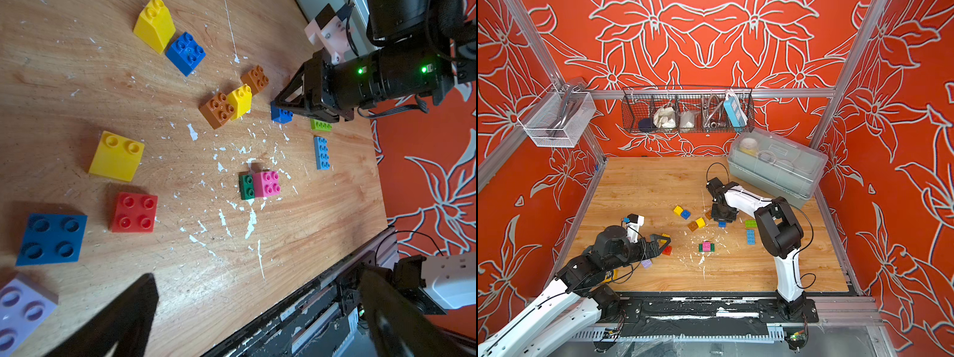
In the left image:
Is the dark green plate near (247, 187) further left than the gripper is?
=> yes
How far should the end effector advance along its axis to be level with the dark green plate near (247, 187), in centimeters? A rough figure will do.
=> roughly 18 cm
